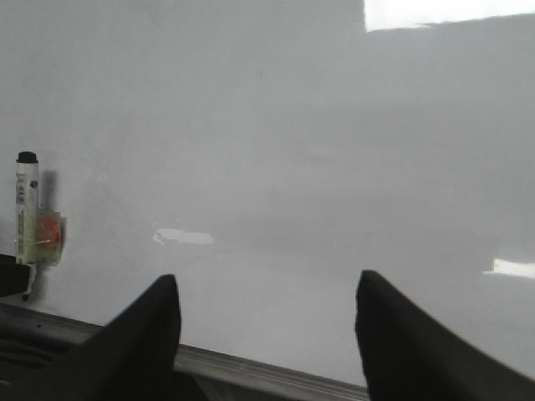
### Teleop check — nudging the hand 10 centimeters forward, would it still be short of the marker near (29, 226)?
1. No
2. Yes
2.

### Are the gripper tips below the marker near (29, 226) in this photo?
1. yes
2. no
1.

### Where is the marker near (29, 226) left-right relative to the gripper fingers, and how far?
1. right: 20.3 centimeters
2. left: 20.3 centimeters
2.

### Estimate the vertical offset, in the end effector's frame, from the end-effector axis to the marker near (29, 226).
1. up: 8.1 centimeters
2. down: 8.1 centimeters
2.

